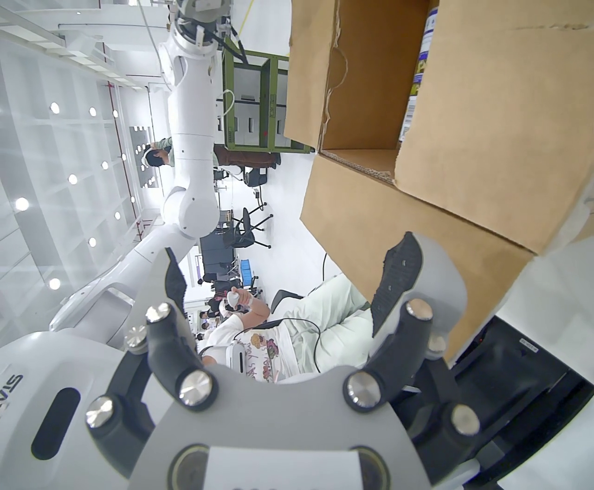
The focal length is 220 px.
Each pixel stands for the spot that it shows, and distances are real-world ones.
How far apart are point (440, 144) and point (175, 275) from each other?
196 millimetres

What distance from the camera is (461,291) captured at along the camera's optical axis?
0.250ft

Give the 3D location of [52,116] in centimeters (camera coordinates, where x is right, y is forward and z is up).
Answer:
(-465.8, 392.7, 239.7)

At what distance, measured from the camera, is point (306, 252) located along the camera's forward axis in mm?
2385

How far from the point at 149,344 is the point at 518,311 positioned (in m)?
0.38

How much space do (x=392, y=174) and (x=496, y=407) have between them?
67.8cm

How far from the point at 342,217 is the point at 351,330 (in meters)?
0.69

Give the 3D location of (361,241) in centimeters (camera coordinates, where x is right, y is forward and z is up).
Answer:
(8.3, 25.7, -0.5)

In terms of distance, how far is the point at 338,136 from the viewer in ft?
1.14

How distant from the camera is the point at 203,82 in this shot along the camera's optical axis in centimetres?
40.4

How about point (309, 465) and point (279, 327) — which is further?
point (279, 327)

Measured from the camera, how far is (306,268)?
7.834ft

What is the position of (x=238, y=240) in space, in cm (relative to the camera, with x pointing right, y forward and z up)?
(-82.4, 355.4, -3.8)

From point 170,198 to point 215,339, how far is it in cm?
79.8

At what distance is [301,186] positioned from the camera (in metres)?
2.34

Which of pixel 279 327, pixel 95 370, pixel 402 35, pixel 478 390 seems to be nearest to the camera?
pixel 95 370

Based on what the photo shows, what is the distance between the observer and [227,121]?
1.67 metres

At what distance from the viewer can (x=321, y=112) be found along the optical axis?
0.33m

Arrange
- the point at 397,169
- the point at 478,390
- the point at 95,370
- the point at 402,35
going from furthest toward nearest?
the point at 478,390
the point at 402,35
the point at 95,370
the point at 397,169

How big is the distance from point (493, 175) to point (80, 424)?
414mm

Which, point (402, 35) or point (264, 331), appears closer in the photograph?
point (402, 35)

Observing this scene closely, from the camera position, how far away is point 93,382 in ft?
0.78

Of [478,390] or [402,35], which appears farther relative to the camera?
[478,390]
